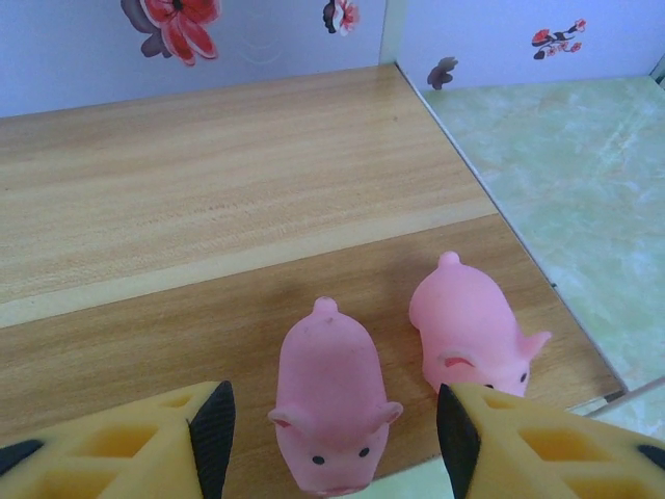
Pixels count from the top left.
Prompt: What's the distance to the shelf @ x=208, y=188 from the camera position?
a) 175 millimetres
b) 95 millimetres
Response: a) 175 millimetres

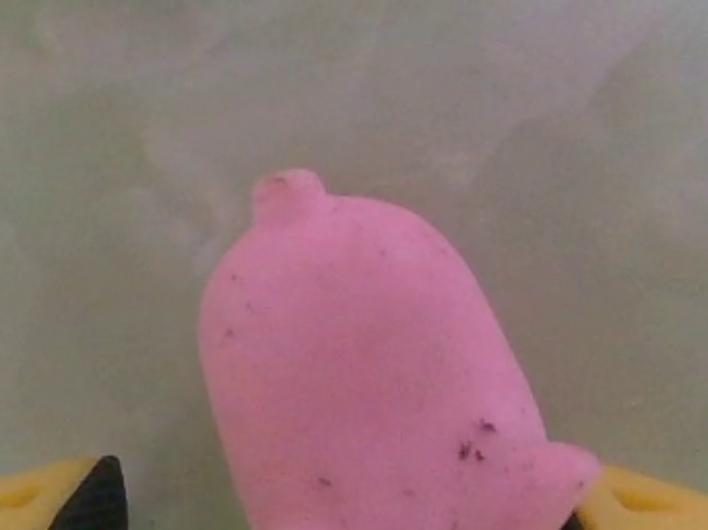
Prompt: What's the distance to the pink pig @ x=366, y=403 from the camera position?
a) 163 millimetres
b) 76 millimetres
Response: b) 76 millimetres

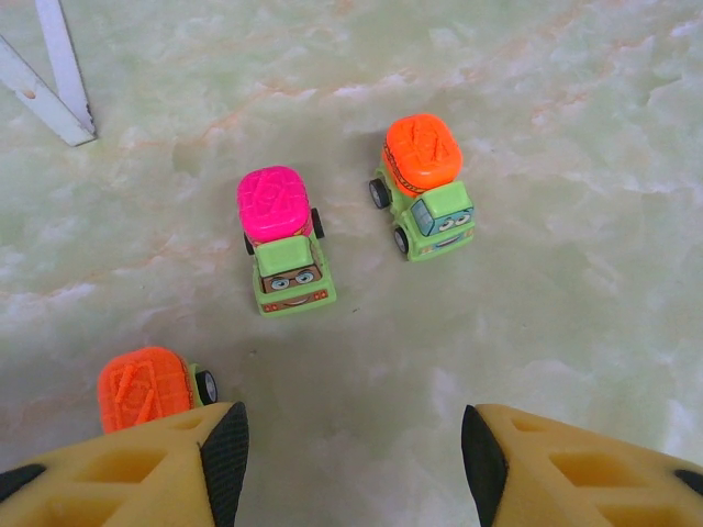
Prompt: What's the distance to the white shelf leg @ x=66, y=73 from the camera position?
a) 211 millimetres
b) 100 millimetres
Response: a) 211 millimetres

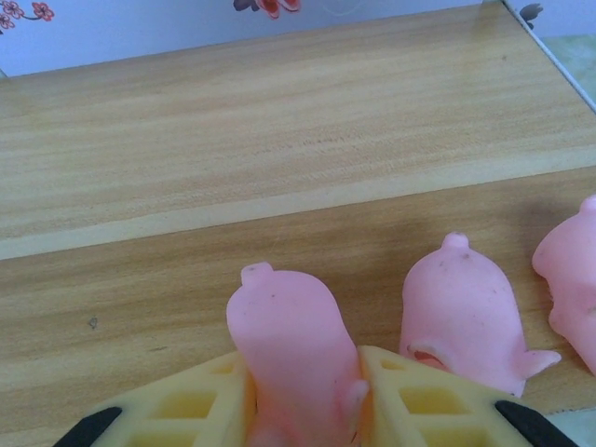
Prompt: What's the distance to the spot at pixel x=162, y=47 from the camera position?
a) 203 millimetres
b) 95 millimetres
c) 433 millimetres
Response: c) 433 millimetres

